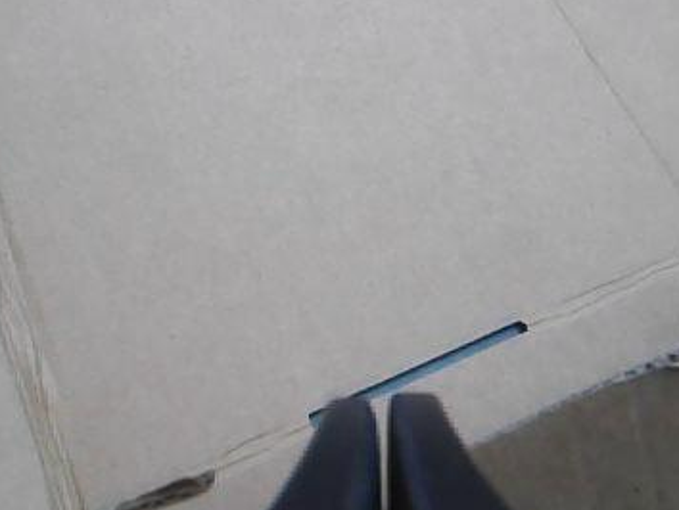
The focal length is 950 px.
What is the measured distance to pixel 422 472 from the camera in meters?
0.095

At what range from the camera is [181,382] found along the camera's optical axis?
0.225 meters

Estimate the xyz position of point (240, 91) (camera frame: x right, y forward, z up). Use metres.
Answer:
(-0.027, 0.256, 0.045)

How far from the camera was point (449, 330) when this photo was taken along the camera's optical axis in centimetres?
23.3

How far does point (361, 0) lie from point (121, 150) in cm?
8.1

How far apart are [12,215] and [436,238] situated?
0.348ft

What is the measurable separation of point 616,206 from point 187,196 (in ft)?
0.369

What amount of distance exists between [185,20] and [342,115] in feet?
0.173

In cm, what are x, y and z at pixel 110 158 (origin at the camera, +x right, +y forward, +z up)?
(-5.9, 24.7, 2.5)

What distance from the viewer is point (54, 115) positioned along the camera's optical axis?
25.1 cm

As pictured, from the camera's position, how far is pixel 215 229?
0.240m

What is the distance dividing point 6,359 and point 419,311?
9.8cm

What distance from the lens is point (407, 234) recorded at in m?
0.243

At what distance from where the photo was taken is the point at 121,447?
0.718 feet

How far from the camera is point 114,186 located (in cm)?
24.4

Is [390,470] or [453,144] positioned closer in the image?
[390,470]

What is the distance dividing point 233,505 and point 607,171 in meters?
0.129

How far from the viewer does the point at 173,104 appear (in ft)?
0.832

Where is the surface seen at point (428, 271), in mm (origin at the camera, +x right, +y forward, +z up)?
(23, 239, -4)

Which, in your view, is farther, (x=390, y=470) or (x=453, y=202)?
(x=453, y=202)

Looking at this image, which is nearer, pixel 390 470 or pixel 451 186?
pixel 390 470
